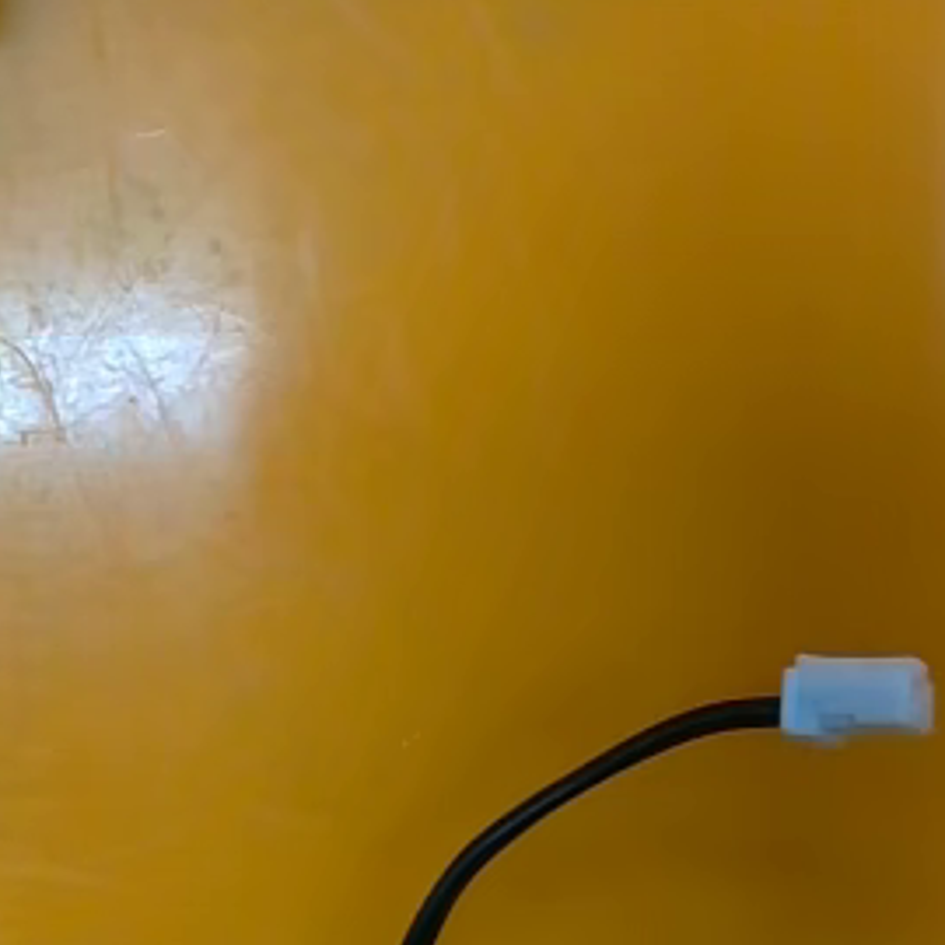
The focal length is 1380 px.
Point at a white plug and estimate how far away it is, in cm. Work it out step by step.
Pixel: (852, 698)
Edge pixels: (778, 700), (932, 700)
Size in pixels = 932 - 778 = 154 px
Real size: about 1.2 cm
Distance = focal length * real size / size in pixels = 1380 * 1.2 / 154 = 10.8 cm
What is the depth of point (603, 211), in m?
0.105
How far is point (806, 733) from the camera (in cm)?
11.1
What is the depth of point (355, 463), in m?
0.108
